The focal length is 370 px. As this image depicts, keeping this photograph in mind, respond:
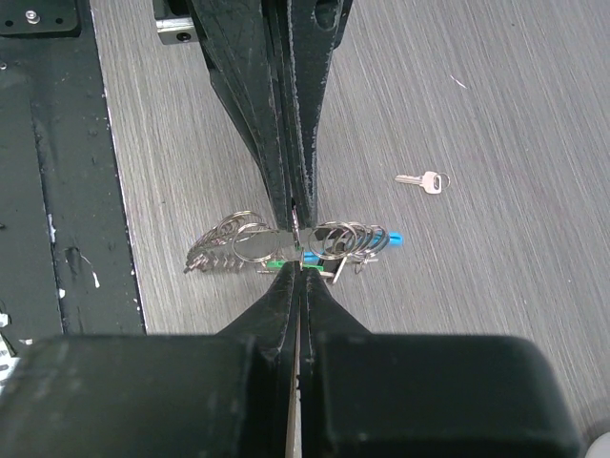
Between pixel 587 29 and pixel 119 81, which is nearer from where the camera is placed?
pixel 119 81

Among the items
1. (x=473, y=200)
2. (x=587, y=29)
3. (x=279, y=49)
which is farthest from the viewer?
(x=587, y=29)

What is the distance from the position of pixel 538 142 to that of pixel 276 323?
0.460 m

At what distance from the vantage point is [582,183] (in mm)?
434

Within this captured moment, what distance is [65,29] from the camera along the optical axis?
338 millimetres

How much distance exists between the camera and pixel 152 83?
0.352 m

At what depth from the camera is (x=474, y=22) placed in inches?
17.59

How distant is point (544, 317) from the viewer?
0.391 metres

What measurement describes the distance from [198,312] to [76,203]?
14.1 centimetres

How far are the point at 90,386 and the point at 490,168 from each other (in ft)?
1.471

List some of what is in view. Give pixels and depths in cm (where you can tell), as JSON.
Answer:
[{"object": "silvery metal chain keyring", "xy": [233, 244]}, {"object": "plain silver metal key", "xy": [422, 180], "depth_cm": 39.1}]

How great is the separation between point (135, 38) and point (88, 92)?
0.232 feet

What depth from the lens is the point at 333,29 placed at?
112 mm

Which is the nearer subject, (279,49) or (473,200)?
(279,49)

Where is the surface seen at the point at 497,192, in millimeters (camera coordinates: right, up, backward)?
(210, 40, -408)

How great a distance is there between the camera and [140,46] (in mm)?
356

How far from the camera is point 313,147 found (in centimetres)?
13.2

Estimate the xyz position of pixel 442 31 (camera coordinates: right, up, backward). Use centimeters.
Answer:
(16.0, 23.1, -43.4)
